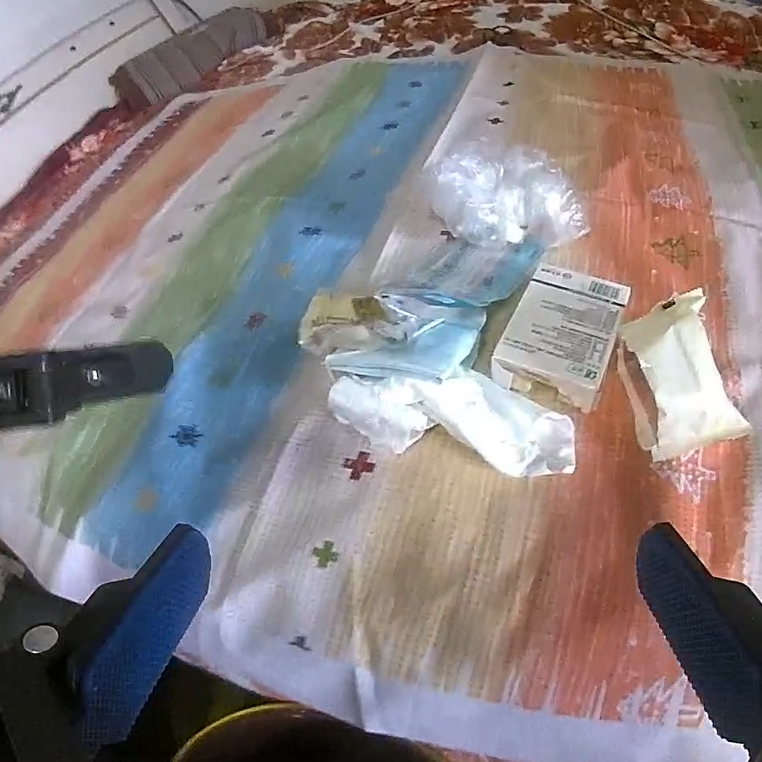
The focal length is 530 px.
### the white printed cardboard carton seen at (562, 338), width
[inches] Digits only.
2.8

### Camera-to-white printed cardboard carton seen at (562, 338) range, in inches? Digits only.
13.1

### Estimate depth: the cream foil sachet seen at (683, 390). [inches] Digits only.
10.6

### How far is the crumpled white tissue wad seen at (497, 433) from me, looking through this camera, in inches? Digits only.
12.0

